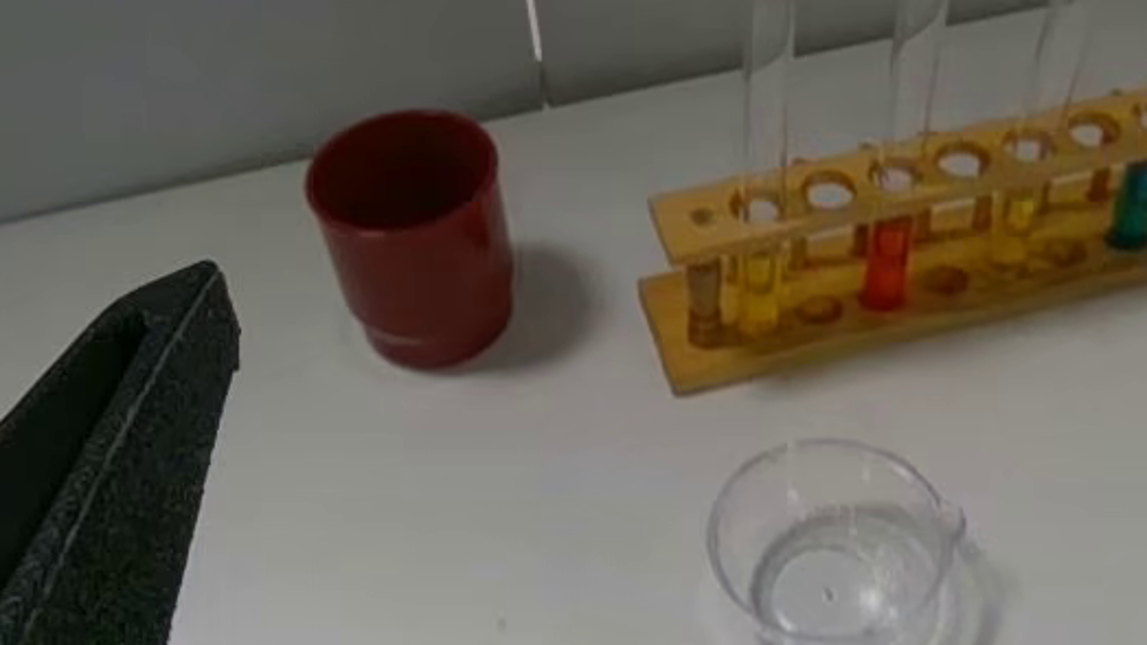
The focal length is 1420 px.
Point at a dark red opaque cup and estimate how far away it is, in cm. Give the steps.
Location: (404, 170)
Edges: (379, 114), (468, 355)
Size in the image = √((468 - 379)² + (355 - 114)²) = 257 px
Real size ≈ 11.1 cm
Depth = focal length × real size / size in the image = 1420 × 11.1 / 257 = 61.3 cm
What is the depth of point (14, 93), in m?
0.682
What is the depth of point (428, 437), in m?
0.602
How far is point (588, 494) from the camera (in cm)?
57.8
